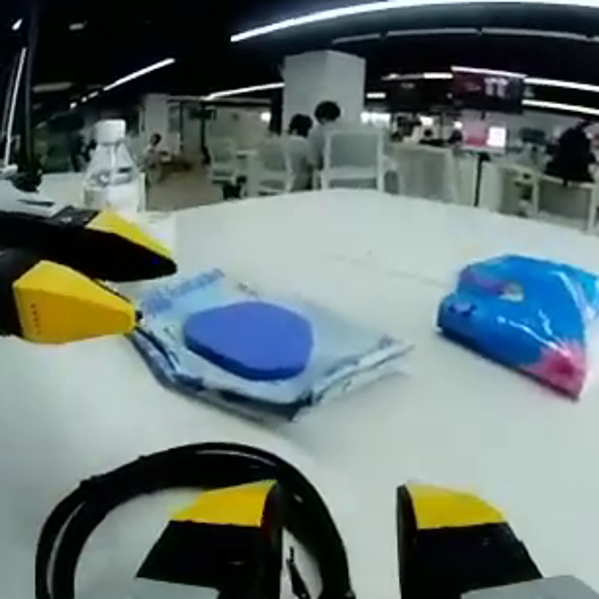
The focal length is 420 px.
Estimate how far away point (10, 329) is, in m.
0.128
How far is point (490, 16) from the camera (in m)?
3.524
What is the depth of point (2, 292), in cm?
12.2
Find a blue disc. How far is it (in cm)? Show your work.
Position in the image: (257, 339)
Edges: (186, 341), (312, 341)
Size in the image = 312 - 186 = 126 px
Physical size ≈ 9.1 cm
Depth = focal length × physical size / size in the image = 420 × 9.1 / 126 = 30.3 cm
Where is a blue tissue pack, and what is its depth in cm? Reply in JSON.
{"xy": [549, 320], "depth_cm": 26.9}
